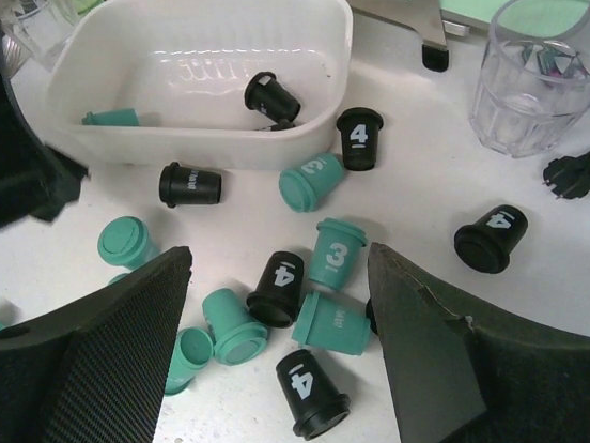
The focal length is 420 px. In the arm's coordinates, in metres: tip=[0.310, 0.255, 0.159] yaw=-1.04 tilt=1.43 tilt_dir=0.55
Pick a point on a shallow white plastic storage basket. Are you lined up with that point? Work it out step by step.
Shallow white plastic storage basket: at (174, 55)
Going straight down, the gripper lands at: (303, 342)
Gap right in the picture: about -0.124 m
Gap up in the picture: about 0.294 m
Picture right, in the arm's axes = (cos(yaw), sin(yaw)) = (cos(-1.04), sin(-1.04)) = (0.506, -0.862)
Picture up, in the arm's axes = (-sin(yaw), cos(yaw)) = (0.862, 0.506)
Move = gap right * picture right + gap up * picture up = -0.124 * (0.506, -0.862) + 0.294 * (0.862, 0.506) = (0.191, 0.256) m
Target = tip + move = (0.310, 0.255) + (0.191, 0.256) = (0.501, 0.511) m
Distance to move = sqrt(0.191^2 + 0.256^2) = 0.319 m
Lined up (within 0.02 m)? 0.319 >= 0.02, so no
